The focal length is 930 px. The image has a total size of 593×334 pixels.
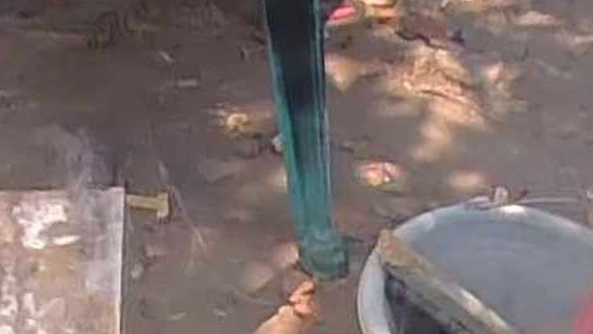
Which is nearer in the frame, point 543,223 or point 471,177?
point 543,223

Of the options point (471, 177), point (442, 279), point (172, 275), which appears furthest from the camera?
point (471, 177)

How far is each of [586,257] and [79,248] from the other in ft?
1.652

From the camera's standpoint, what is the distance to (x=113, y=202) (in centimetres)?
56.4

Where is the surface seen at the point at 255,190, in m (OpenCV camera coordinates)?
(-0.046, 0.027, 1.045)

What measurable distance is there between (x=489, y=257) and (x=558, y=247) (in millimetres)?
62

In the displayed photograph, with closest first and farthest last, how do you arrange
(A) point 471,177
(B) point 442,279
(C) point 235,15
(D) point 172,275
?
(B) point 442,279 < (D) point 172,275 < (A) point 471,177 < (C) point 235,15

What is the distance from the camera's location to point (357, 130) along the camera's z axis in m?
1.128

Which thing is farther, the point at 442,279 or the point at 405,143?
the point at 405,143

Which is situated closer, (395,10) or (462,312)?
(462,312)

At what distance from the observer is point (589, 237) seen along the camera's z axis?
0.843m

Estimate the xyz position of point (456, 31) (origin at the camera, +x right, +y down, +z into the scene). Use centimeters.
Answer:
(22.3, -18.8, 131.5)

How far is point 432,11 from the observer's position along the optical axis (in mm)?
1374

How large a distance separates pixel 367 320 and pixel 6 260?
0.322 meters

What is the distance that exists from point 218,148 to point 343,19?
0.325 meters

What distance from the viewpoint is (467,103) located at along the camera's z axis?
3.865 ft

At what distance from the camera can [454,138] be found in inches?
44.33

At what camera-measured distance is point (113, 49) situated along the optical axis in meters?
1.223

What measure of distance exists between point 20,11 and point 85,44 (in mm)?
115

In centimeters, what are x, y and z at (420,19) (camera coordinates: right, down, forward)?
(17.8, -21.1, 134.9)

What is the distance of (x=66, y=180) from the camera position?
100.1cm

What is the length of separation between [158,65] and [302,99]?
0.419 m

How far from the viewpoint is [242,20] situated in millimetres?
1285
